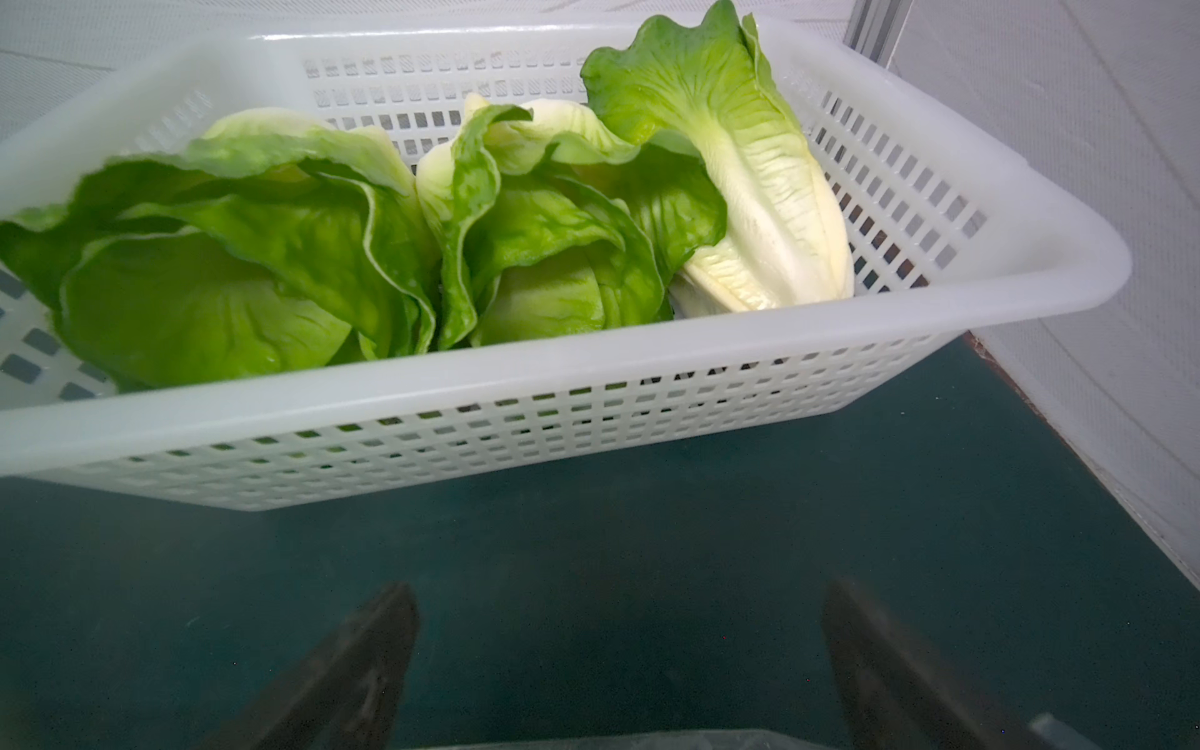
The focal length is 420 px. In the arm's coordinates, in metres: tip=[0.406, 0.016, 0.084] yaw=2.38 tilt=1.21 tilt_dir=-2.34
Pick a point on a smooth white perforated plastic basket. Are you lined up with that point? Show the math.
Smooth white perforated plastic basket: pixel (981, 248)
Spot straight below the gripper: (611, 671)
Offset right in the picture ≈ 0.156 m
Offset up in the picture ≈ 0.131 m
Picture right, in the arm's axes = (cos(yaw), sin(yaw)) = (cos(2.38), sin(2.38)) = (-0.724, 0.690)
Picture up, in the arm's axes = (-sin(yaw), cos(yaw)) = (-0.690, -0.724)
Move = offset right × picture right + offset up × picture up = 0.156 × (-0.724, 0.690) + 0.131 × (-0.690, -0.724) = (-0.203, 0.013) m
Target = tip + move = (0.406, 0.016) + (-0.203, 0.013) = (0.203, 0.029) m
Distance to move = √((-0.203)² + 0.013²) = 0.203 m
Lined up (within 0.02 m)? 0.203 ≥ 0.02, so no
